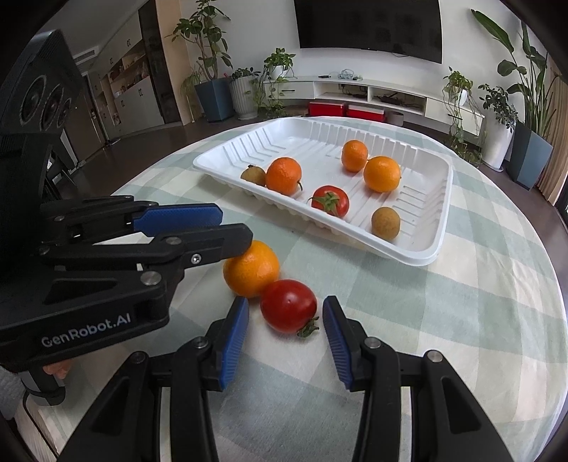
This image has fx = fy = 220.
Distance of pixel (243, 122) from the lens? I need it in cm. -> approx. 199.2 cm
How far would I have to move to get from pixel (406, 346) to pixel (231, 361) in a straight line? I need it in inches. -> approx. 4.0 in
